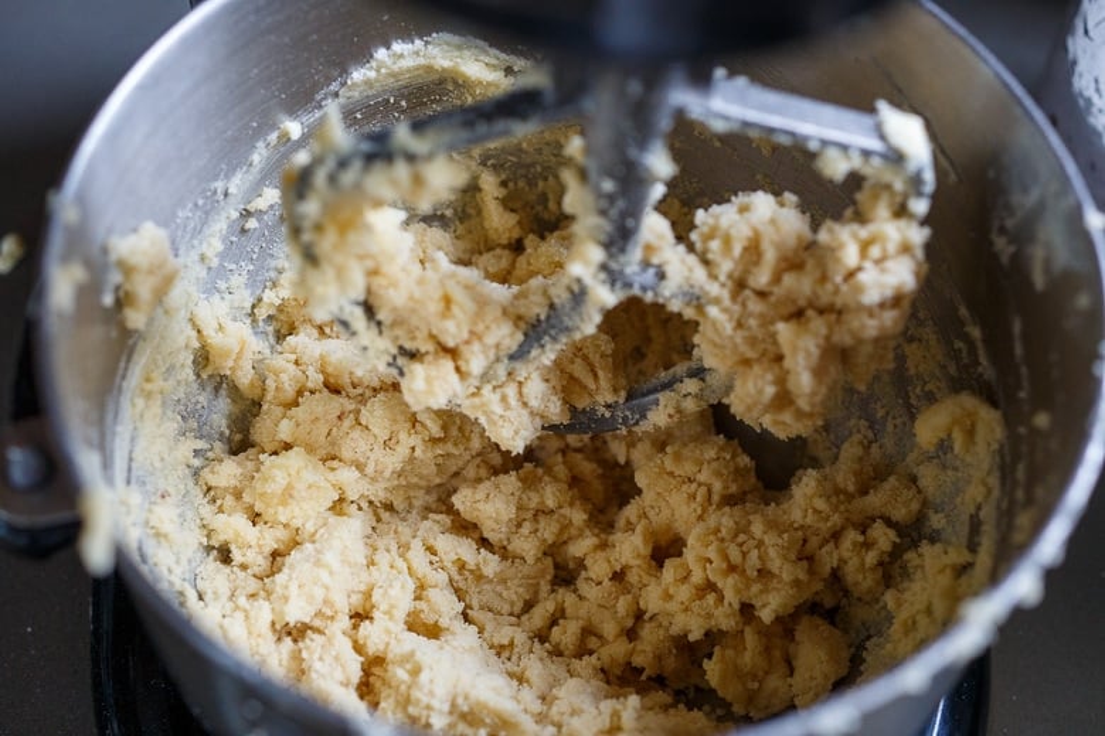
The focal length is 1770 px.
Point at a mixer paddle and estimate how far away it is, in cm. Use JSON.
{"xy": [614, 190], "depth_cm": 33.9}
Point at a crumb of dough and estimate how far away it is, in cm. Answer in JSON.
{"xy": [142, 272], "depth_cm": 37.2}
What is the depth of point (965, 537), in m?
0.385
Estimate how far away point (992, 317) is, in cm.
38.0
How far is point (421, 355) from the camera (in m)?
0.389
